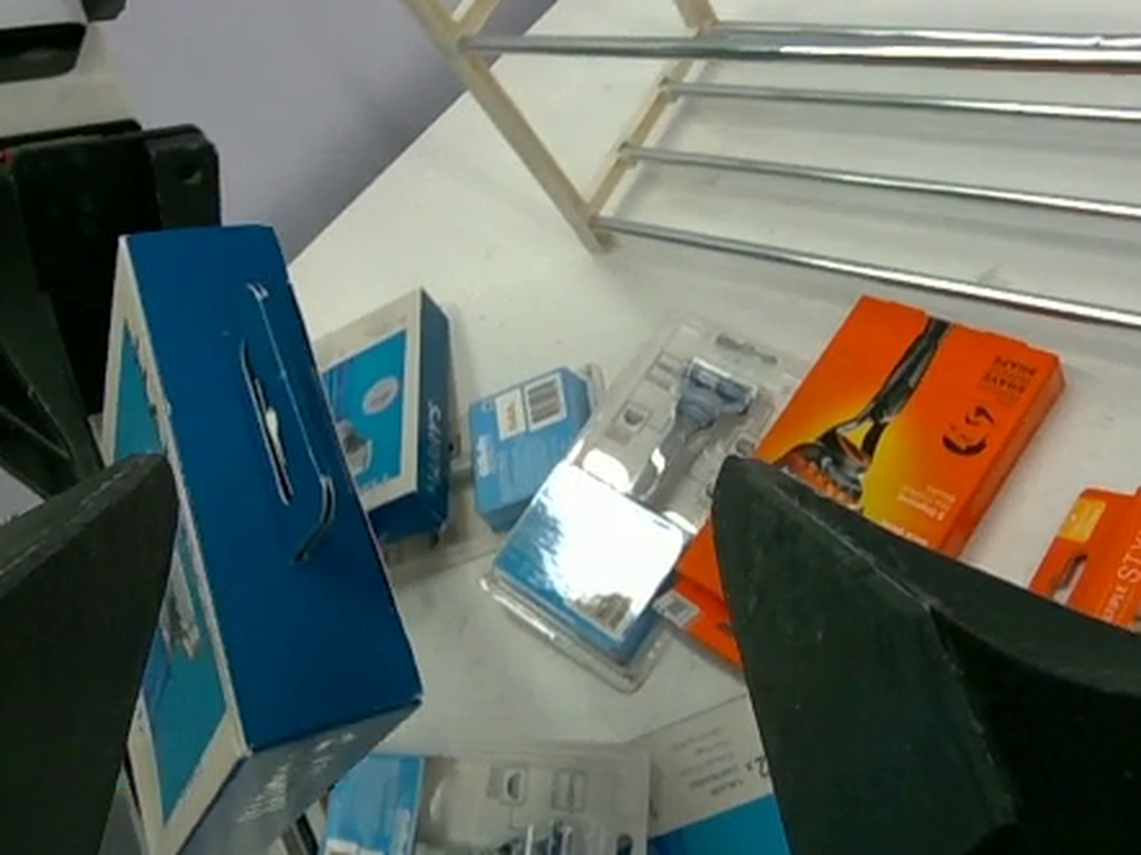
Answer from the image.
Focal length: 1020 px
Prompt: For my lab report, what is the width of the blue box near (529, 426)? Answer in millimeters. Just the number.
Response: 89

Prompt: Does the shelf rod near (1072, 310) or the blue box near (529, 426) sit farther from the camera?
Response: blue box

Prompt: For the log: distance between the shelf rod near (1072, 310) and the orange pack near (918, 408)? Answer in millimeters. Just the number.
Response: 84

